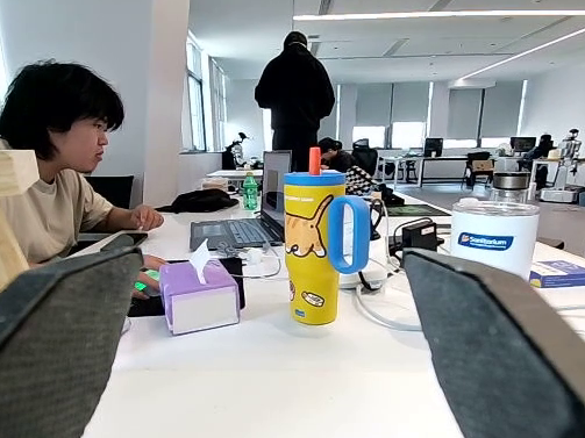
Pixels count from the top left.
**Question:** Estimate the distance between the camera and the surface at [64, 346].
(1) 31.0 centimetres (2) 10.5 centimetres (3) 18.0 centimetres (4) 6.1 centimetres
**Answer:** (4)

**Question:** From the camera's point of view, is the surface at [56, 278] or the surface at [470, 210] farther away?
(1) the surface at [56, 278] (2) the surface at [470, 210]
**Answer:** (2)

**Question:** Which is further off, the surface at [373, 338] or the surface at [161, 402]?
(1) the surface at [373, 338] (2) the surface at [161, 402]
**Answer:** (1)

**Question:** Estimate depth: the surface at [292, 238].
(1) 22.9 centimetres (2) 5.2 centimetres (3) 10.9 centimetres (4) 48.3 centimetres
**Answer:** (4)

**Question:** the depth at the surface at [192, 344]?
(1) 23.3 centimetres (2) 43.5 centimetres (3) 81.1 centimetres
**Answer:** (2)

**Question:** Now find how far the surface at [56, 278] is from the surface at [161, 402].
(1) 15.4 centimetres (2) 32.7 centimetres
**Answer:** (2)

